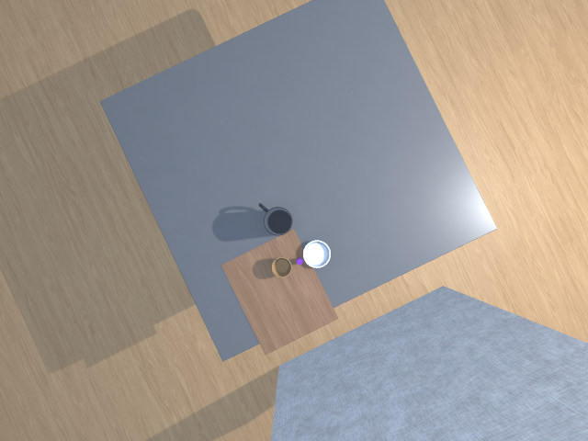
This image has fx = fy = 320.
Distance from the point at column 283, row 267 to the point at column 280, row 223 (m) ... 0.131
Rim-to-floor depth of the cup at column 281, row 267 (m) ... 0.039
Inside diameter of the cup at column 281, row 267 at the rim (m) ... 0.054
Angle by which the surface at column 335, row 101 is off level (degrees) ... 0
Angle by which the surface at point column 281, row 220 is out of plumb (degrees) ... 90
